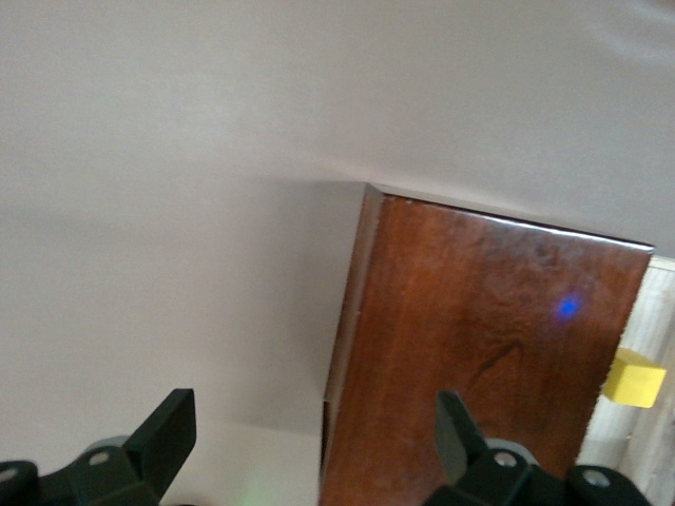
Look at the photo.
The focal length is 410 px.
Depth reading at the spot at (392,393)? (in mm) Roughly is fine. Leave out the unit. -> 402
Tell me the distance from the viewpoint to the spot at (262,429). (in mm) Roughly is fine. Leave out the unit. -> 653
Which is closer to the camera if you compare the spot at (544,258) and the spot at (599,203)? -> spot at (544,258)
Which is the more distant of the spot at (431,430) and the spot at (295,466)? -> spot at (295,466)
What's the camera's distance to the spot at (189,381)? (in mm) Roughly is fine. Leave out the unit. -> 634
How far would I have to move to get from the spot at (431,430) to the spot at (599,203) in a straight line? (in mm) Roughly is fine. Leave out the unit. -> 406
